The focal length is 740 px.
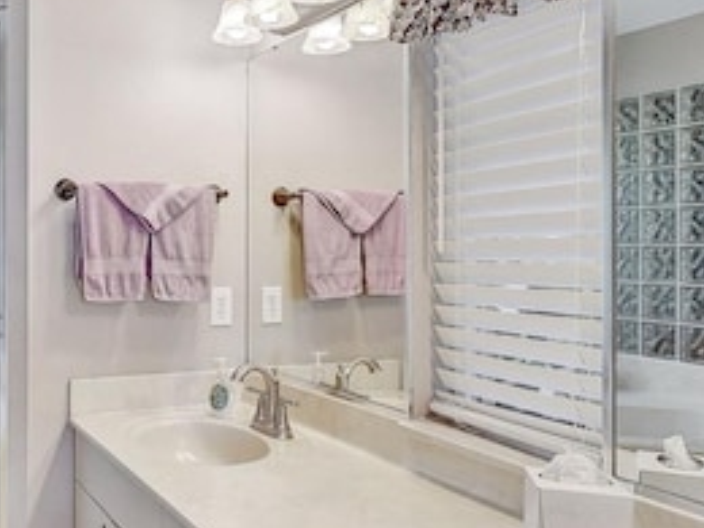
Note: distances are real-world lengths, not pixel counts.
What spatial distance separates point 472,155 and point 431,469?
69 centimetres

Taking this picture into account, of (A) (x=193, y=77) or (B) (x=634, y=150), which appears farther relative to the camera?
(A) (x=193, y=77)

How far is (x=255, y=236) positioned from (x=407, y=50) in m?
0.76

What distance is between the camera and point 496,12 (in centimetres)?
154

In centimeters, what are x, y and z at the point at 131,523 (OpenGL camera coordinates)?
(-52, -60, -165)

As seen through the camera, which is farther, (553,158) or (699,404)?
(553,158)

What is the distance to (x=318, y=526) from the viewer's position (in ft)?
4.45

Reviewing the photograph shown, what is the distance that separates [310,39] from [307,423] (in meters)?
1.07

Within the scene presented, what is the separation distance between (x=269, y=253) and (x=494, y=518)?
1082 mm

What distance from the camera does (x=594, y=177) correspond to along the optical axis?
4.88 ft

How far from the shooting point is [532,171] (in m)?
1.60

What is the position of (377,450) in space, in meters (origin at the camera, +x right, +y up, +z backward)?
(0.04, -0.44, -1.84)

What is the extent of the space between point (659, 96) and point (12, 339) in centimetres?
164

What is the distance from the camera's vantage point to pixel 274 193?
7.42ft

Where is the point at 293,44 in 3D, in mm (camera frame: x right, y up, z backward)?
(-191, 658, -2221)

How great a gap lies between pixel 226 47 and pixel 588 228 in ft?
4.27

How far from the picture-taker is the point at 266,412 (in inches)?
79.3

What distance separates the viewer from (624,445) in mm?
1410

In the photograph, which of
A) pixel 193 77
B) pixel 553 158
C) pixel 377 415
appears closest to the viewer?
pixel 553 158

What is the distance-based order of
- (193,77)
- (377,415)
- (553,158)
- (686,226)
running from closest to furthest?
(686,226), (553,158), (377,415), (193,77)

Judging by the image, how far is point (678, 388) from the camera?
4.39 ft

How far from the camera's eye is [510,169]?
65.1 inches

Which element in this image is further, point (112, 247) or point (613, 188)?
point (112, 247)
